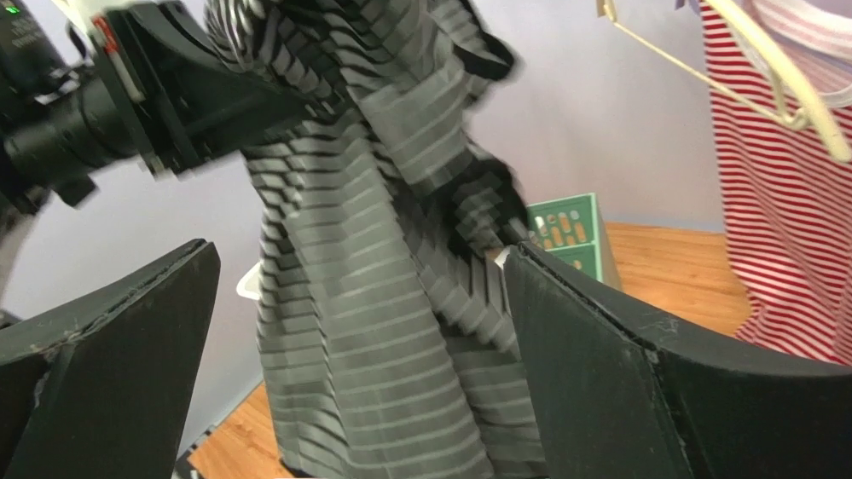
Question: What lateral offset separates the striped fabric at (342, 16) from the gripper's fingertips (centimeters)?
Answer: left 0.9 centimetres

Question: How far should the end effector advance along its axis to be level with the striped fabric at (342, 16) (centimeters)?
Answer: about 16.3 centimetres

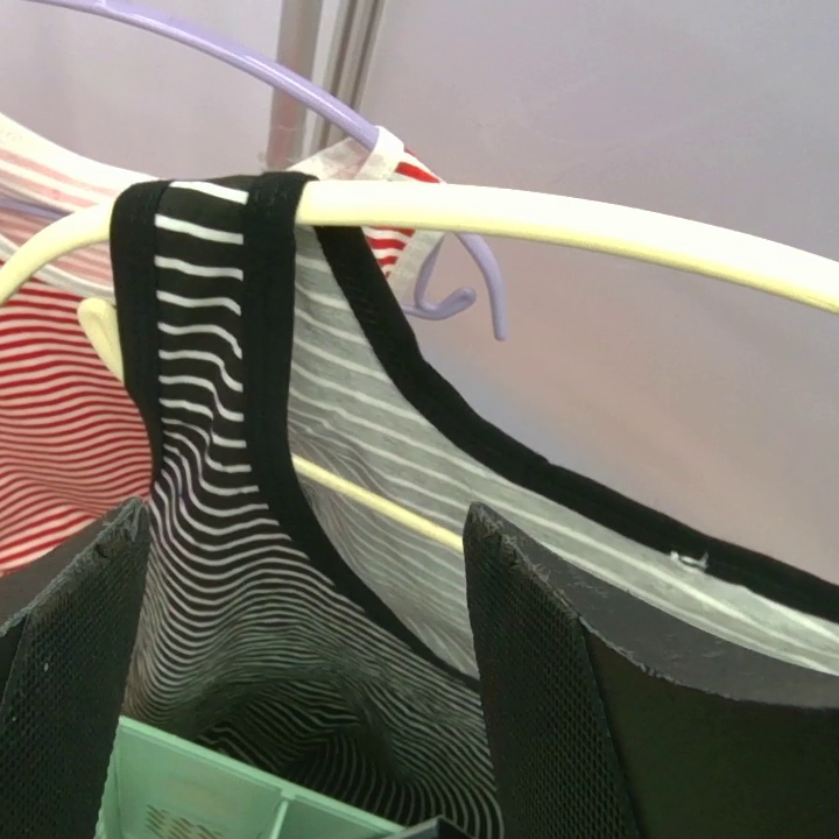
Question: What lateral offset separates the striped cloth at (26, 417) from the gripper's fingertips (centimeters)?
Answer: left 17.6 centimetres

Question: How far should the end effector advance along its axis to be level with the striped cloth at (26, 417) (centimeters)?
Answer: about 22.1 centimetres

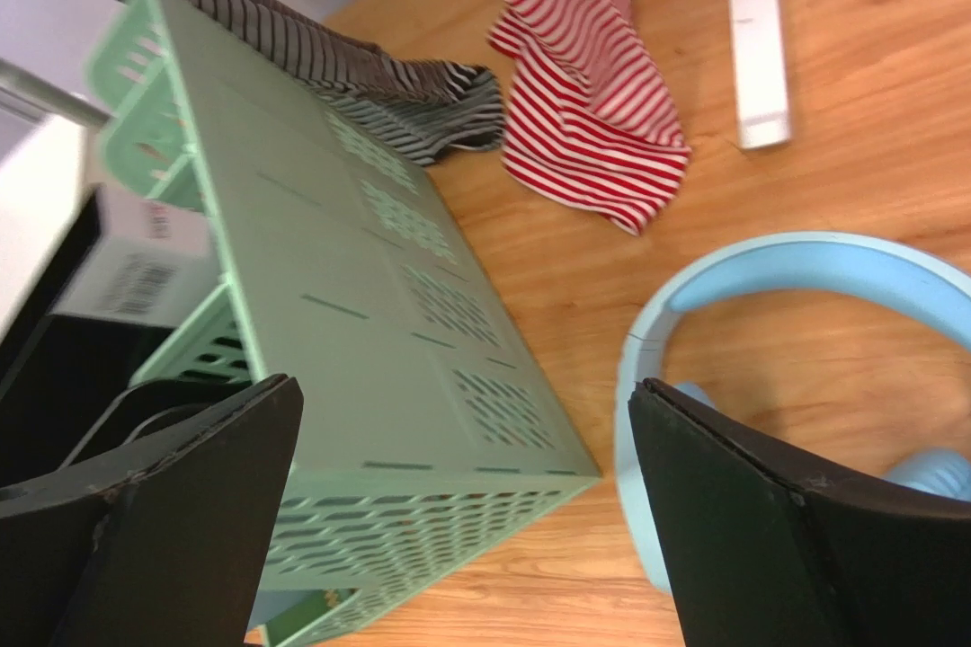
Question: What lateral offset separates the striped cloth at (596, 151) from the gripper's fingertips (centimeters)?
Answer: right 10.1 centimetres

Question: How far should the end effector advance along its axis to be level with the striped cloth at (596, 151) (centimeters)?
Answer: about 29.5 centimetres

